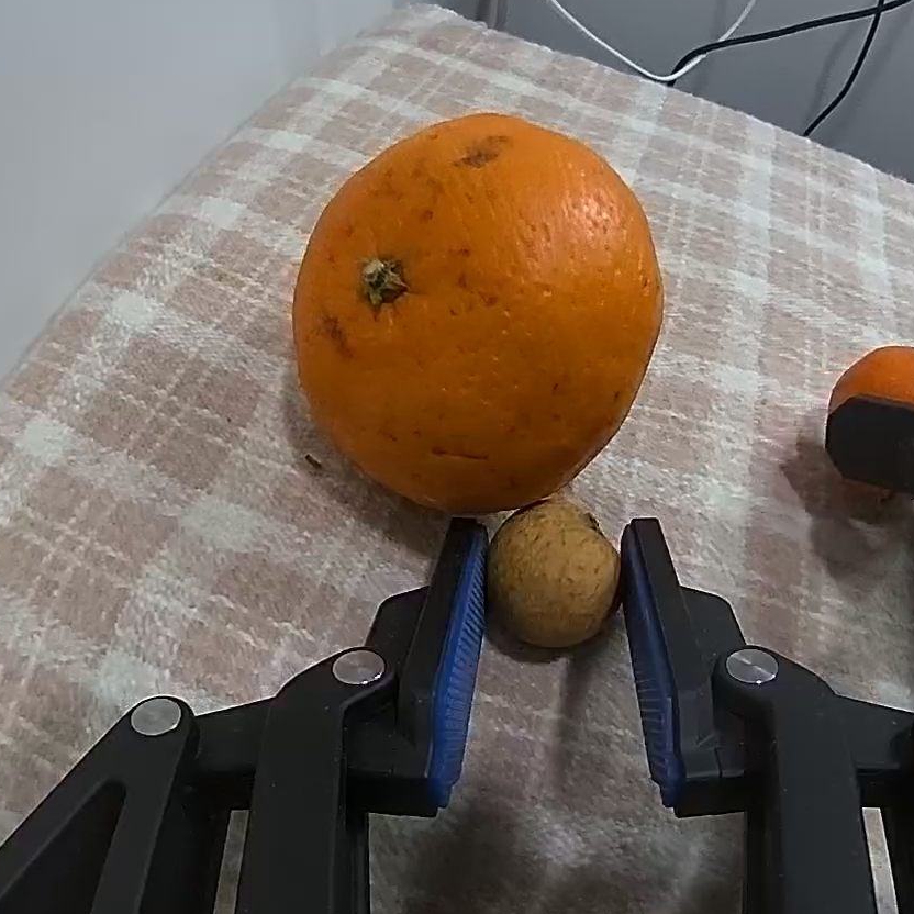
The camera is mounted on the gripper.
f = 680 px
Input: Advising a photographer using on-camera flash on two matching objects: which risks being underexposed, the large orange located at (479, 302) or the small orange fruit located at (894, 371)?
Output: The small orange fruit.
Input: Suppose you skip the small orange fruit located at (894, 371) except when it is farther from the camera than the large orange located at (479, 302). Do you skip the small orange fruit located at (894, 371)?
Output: No.
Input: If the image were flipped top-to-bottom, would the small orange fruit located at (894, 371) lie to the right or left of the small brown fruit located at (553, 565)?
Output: Right.
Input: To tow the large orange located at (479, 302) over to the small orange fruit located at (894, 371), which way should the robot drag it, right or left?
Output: Right.
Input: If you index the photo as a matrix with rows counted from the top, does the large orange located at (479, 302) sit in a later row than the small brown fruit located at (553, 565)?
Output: No.
